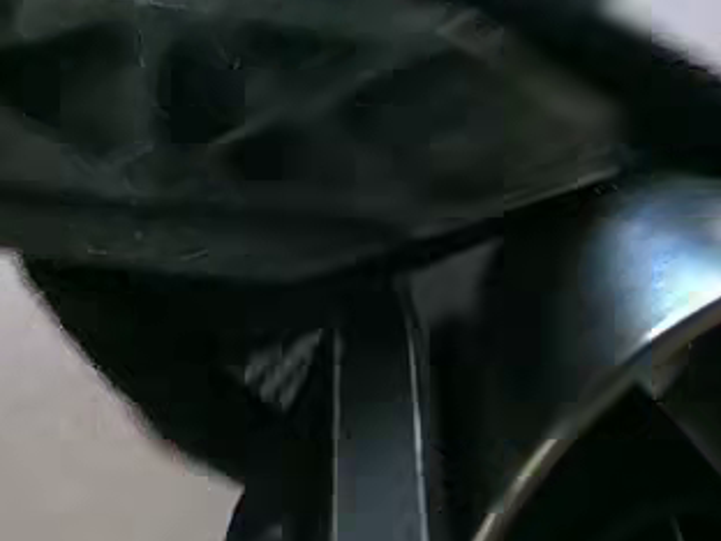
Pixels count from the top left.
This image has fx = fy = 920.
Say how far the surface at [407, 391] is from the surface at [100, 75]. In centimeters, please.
3.2 cm
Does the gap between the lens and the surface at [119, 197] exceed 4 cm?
yes
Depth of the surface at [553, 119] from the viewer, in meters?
0.069 m
